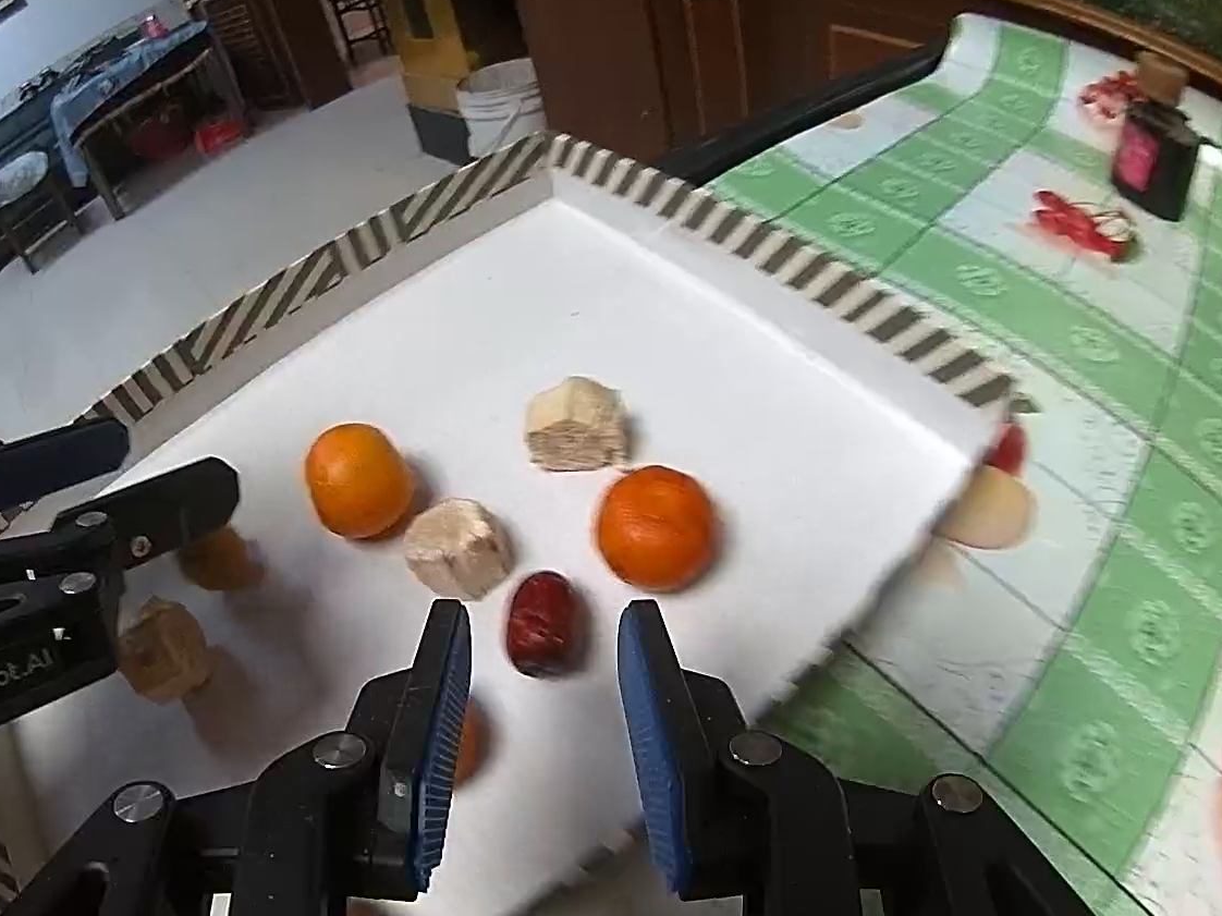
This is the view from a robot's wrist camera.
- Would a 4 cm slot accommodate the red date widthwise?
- Yes
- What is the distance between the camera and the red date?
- 16 cm
